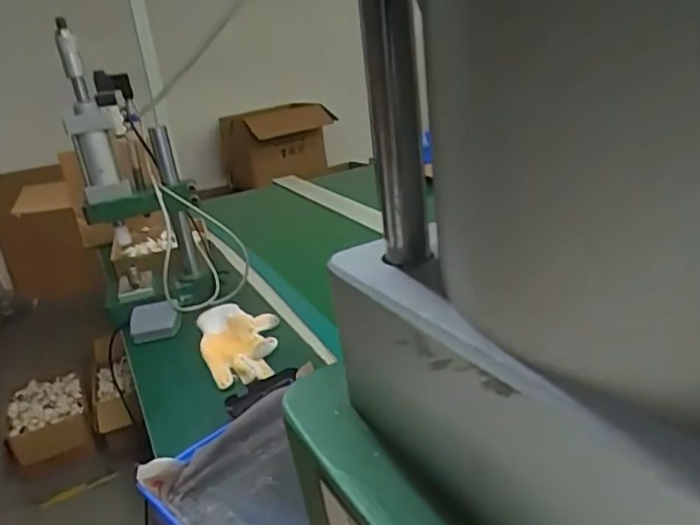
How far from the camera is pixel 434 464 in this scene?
104 mm

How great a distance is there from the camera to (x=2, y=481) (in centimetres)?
182.5

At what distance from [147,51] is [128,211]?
92.1 centimetres

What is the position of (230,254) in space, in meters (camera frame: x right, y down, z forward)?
(-0.270, -0.019, 1.300)

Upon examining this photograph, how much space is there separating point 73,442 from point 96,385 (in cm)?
20.3

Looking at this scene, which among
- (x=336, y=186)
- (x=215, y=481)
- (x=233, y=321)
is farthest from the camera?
(x=336, y=186)

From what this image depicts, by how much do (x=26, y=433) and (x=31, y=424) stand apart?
0.035 m

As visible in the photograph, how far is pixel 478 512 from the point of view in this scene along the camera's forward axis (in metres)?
0.092

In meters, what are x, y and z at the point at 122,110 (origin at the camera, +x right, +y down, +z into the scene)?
(-0.403, -0.269, 1.018)

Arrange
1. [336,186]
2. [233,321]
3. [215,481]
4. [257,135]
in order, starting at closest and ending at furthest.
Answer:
[215,481], [233,321], [336,186], [257,135]

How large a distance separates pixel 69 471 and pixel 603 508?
2045 millimetres

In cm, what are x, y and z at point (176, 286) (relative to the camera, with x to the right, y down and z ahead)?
(-32.9, 4.6, 109.3)

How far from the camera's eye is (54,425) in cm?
186.7

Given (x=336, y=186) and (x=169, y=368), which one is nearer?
(x=169, y=368)

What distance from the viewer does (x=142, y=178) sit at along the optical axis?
3.354 ft

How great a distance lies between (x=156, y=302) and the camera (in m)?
0.995

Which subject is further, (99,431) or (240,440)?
(99,431)

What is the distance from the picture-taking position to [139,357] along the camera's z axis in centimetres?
95.9

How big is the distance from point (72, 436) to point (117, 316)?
3.439 feet

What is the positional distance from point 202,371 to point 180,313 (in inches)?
4.80

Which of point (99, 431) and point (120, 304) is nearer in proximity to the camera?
point (120, 304)

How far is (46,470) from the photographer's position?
5.949ft

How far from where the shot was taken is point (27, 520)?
1777 mm
